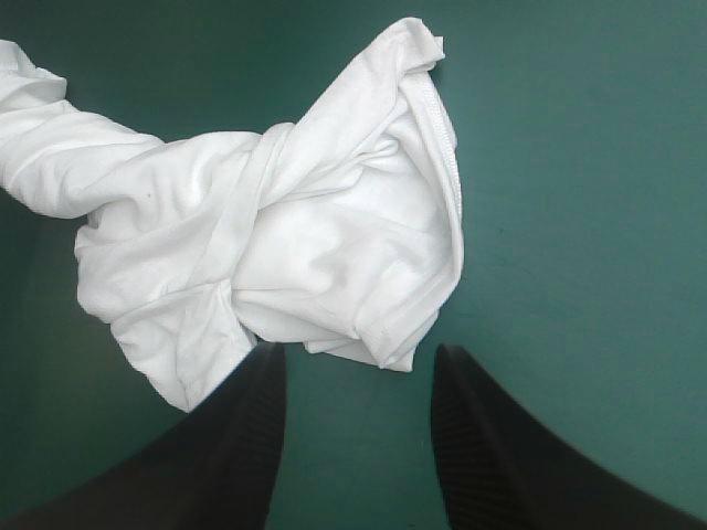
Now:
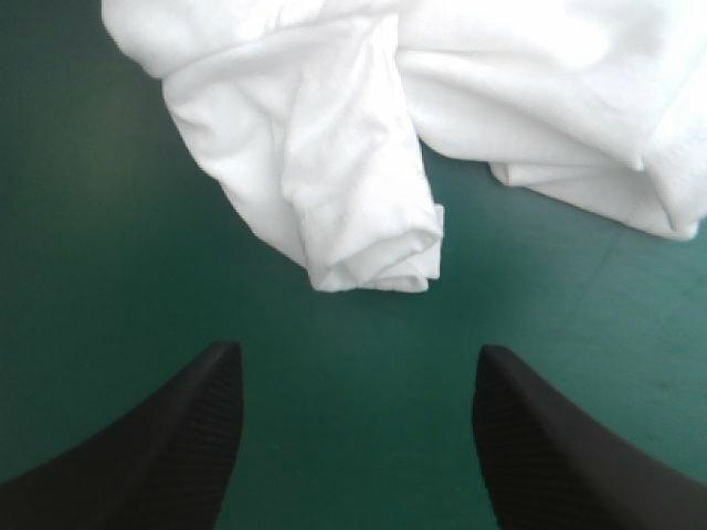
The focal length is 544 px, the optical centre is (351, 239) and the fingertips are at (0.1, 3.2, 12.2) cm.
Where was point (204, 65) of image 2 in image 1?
[131, 315]
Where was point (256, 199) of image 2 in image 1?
[166, 381]
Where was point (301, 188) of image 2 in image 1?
[186, 372]
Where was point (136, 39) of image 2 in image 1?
[94, 306]
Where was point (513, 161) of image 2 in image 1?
[307, 340]
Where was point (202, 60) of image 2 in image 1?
[129, 312]
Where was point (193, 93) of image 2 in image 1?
[127, 328]
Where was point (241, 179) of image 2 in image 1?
[157, 371]
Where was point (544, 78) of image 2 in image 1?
[300, 301]
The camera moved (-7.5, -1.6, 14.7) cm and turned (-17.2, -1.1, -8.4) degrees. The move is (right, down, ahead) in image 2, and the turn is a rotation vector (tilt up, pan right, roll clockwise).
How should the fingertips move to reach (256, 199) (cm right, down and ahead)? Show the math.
In image 1: (166, 381)
Lens distortion: small
With the camera's turn undone = (166, 381) rotated by (17.2, 1.1, 8.4) degrees = (176, 188)
Parallax in x = 176 - 256 = -80 px
Pixels from centre = 176 - 351 = -175 px
Depth = (focal length * move right - pixels from centre * move ahead) / parallax = (544 * (-7.5) - (-175) * 14.7) / (-80) = (-4080 - (-2572.5)) / (-80) = -1507.5 / (-80) = 18.8 cm
Right of the camera = (x - centre x) * depth / focal length = (256 - 351) * 18.8 / 544 = -3.3 cm
Down from the camera = (y - centre y) * depth / focal length = (199 - 239) * 18.8 / 544 = -1.4 cm
From the fingertips = (right, down, depth) - fingertips = (-3.3, -1.4, 18.8) - (0.1, 3.2, 12.2) = (-3.4, -4.6, 6.6) cm
If I closed now, would that point be between the fingertips? no
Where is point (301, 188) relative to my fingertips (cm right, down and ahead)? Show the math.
In image 1: (186, 372)
Lens distortion: small
With the camera's turn undone = (186, 372) rotated by (17.2, 1.1, 8.4) degrees = (195, 182)
Parallax in x = 195 - 301 = -106 px
Pixels from centre = 195 - 351 = -156 px
Depth = (focal length * move right - pixels from centre * move ahead) / parallax = (544 * (-7.5) - (-156) * 14.7) / (-106) = (-4080 - (-2293.2)) / (-106) = -1786.8 / (-106) = 16.9 cm
Right of the camera = (x - centre x) * depth / focal length = (301 - 351) * 16.9 / 544 = -1.6 cm
Down from the camera = (y - centre y) * depth / focal length = (188 - 239) * 16.9 / 544 = -1.6 cm
From the fingertips = (right, down, depth) - fingertips = (-1.6, -1.6, 16.9) - (0.1, 3.2, 12.2) = (-1.7, -4.8, 4.7) cm
If I closed now, would that point be between the fingertips? no
